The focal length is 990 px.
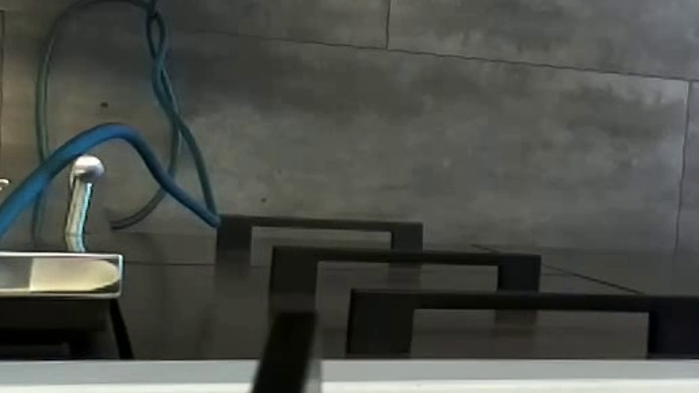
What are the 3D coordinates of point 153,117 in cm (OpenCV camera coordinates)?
(-23.0, -9.2, 119.1)

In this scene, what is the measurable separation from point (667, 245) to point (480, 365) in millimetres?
1025

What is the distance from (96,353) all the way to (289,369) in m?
0.33

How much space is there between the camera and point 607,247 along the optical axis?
4.480 feet

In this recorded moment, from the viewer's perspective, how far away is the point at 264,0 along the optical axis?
1224 millimetres

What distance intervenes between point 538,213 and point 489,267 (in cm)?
54.4

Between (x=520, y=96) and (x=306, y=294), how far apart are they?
66.3 cm

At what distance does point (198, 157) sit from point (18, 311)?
79.5 centimetres

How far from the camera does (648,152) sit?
54.01 inches

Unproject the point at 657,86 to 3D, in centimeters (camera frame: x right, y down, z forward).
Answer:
(42.8, -15.3, 136.8)

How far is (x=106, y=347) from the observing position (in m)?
0.46

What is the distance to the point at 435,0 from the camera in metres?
1.28

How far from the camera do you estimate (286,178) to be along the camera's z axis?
1245 mm

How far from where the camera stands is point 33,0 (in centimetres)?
115.2

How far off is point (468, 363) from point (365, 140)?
2.747 ft

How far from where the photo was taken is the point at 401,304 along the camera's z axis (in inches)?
21.63

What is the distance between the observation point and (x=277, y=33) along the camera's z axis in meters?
1.23

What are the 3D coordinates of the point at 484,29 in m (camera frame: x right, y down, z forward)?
(0.176, -0.217, 1.299)
